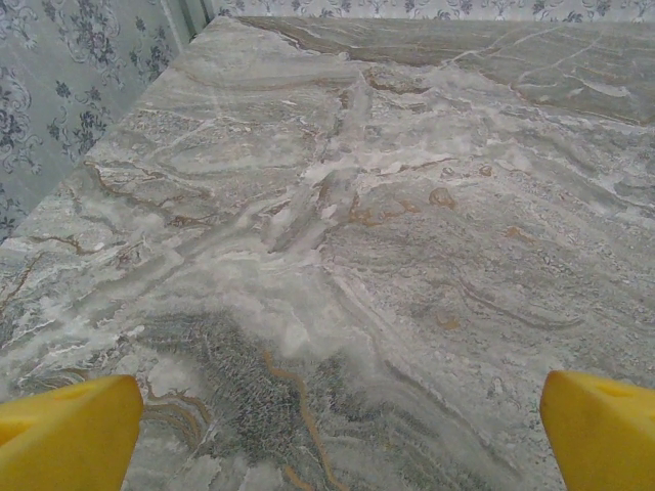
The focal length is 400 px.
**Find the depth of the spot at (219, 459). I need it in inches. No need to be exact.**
6

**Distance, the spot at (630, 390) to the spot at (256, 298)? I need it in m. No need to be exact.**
0.14

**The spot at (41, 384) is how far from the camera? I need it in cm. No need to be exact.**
17

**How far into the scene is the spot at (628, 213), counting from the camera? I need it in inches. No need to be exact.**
8

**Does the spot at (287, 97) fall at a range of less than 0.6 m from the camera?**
Yes.

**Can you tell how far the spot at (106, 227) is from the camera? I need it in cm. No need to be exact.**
22

